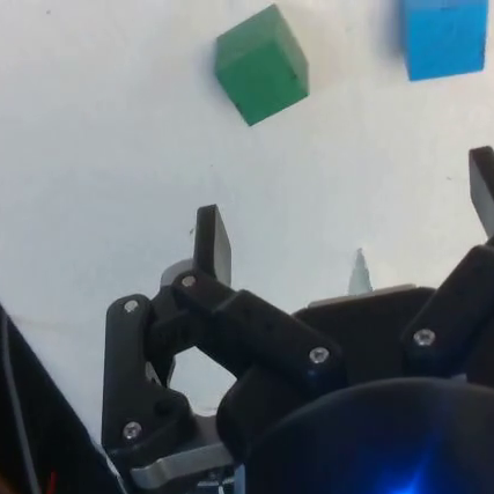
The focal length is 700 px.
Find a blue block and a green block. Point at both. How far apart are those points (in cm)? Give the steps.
Blue block: pixel (443, 29), depth ≈ 44.6 cm
Green block: pixel (262, 68), depth ≈ 47.0 cm
Offset across the image ≈ 11.4 cm
Depth offset = 47.0 − 44.6 = 2.4 cm
Distance = √(offset across the image² + depth offset²) = √(11.4² + 2.4²) = 11.6 cm
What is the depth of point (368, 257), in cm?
65.9
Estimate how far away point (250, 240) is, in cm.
64.9
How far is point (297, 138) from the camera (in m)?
0.567
